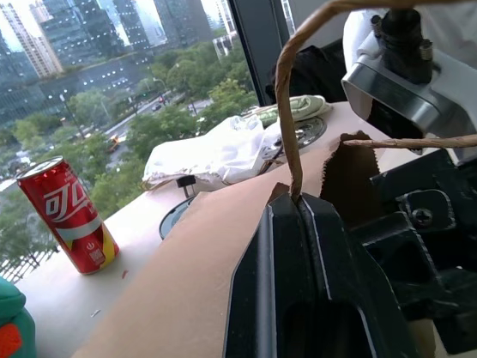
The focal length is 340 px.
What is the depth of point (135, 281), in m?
0.179
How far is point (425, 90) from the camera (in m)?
0.128
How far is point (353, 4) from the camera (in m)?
0.084
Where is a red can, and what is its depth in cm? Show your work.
Location: (68, 215)
Opposite edges: (36, 165), (107, 266)
Apparent size = sqrt((107 - 36)**2 + (266 - 165)**2) = 123 px
True size ~ 15.3 cm
Distance from the camera = focal length * true size / apparent size = 340 * 15.3 / 123 = 42.3 cm
